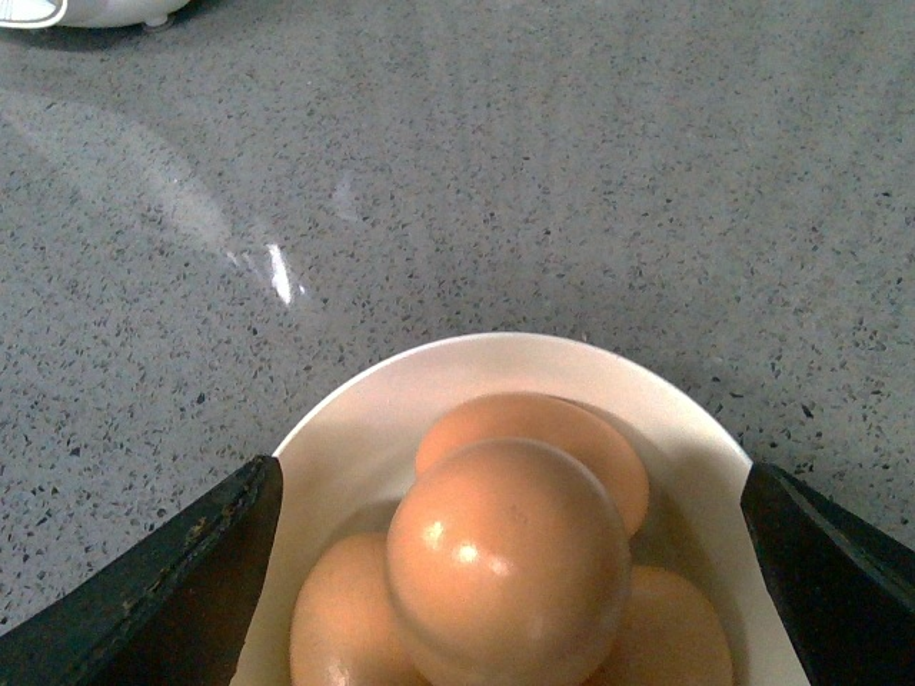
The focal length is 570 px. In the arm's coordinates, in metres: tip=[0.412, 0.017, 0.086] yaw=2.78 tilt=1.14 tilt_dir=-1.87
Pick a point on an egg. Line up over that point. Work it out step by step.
Egg: pixel (508, 565)
Spot straight below the gripper: (503, 477)
Gap right in the image ≈ 0.001 m
Gap up in the image ≈ -0.018 m
Image right, in the arm's axes = (cos(yaw), sin(yaw)) = (cos(2.78), sin(2.78)) = (-0.935, 0.354)
Image up, in the arm's axes = (-sin(yaw), cos(yaw)) = (-0.354, -0.935)
Move = gap right * image right + gap up * image up = 0.001 * (-0.935, 0.354) + (-0.018) * (-0.354, -0.935) = (0.005, 0.017) m
Target = tip + move = (0.412, 0.017) + (0.005, 0.017) = (0.417, 0.034) m
Distance to move = sqrt(0.005^2 + 0.017^2) = 0.018 m
Lined up before the move (within 0.02 m)? 0.018 < 0.02, so yes
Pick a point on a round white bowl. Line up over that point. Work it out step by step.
Round white bowl: pixel (345, 430)
Spot straight below the gripper: (503, 477)
Gap right in the image ≈ -0.039 m
Gap up in the image ≈ 0.024 m
Image right, in the arm's axes = (cos(yaw), sin(yaw)) = (cos(2.78), sin(2.78)) = (-0.935, 0.354)
Image up, in the arm's axes = (-sin(yaw), cos(yaw)) = (-0.354, -0.935)
Move = gap right * image right + gap up * image up = -0.039 * (-0.935, 0.354) + 0.024 * (-0.354, -0.935) = (0.028, -0.036) m
Target = tip + move = (0.412, 0.017) + (0.028, -0.036) = (0.440, -0.019) m
Distance to move = sqrt(0.028^2 + (-0.036)^2) = 0.046 m
Lined up before the move (within 0.02 m)? 0.046 >= 0.02, so no
